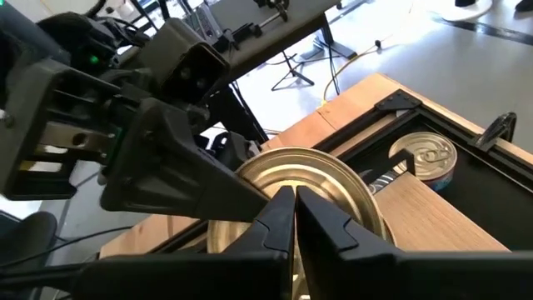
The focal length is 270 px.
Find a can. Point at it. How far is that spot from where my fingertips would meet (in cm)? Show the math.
Where the fingertips would meet: at (296, 196), depth ~ 10.9 cm
Can: at (431, 148), depth ~ 39.1 cm
Forward = object depth - fingertip depth = 39.1 - 10.9 = 28.2 cm
Right of the fingertips ~ 22.4 cm
Down from the fingertips ~ -2.1 cm
Distance = sqrt(forward**2 + right**2 + down**2) = sqrt(28.2**2 + 22.4**2 + (-2.1)**2) = 36.1 cm
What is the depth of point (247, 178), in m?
0.16
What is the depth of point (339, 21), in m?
2.73
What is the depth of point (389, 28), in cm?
227.1
